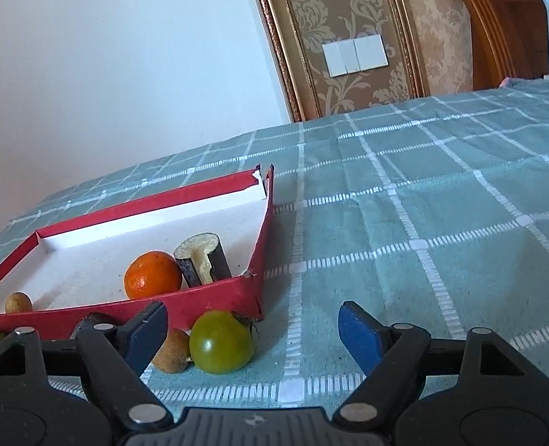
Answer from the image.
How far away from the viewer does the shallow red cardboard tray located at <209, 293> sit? approximately 8.1 inches
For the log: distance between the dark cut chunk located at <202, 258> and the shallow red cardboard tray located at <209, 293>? approximately 1.7 inches
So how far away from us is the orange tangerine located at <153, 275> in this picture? approximately 9.2 inches
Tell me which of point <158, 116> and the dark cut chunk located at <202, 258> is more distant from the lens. point <158, 116>
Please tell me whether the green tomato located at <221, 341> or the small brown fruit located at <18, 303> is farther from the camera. the small brown fruit
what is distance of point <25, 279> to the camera approximately 13.7 inches
